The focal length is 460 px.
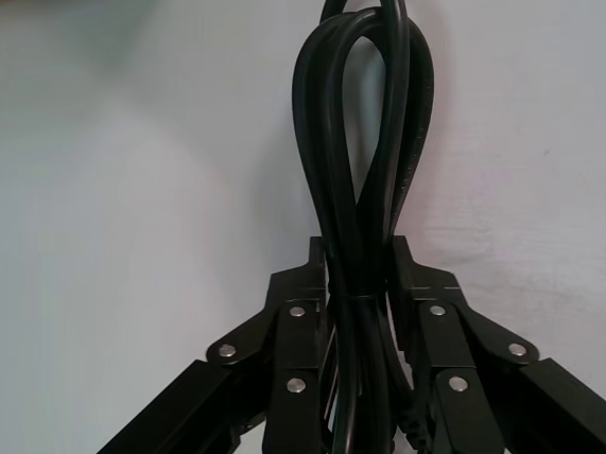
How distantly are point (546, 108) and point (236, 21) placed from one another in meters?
0.117

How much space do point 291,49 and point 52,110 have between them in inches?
4.89

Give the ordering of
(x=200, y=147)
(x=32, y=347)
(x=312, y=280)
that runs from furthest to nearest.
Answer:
(x=32, y=347) → (x=200, y=147) → (x=312, y=280)

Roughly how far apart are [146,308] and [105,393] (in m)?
0.067

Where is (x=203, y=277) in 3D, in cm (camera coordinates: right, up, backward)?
(-4.6, -2.3, -21.6)

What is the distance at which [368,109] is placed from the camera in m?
0.169

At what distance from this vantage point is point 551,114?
14.5 cm

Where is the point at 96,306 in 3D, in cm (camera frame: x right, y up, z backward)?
(-10.7, -4.1, -24.5)

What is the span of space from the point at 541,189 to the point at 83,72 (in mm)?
196

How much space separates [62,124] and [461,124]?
0.181 m

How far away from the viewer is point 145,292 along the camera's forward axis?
230mm

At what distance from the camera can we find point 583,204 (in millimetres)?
147

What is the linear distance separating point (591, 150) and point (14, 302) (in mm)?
294

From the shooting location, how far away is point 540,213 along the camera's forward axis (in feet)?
0.502

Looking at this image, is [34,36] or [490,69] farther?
[34,36]

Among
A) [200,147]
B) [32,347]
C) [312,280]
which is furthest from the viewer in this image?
[32,347]

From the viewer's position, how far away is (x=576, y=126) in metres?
0.143

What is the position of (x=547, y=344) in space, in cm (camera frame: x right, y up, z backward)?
(8.9, -4.3, -16.1)

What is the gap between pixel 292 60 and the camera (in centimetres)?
17.5

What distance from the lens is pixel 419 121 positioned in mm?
149

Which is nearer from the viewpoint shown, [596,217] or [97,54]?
[596,217]

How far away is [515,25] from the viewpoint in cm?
14.4
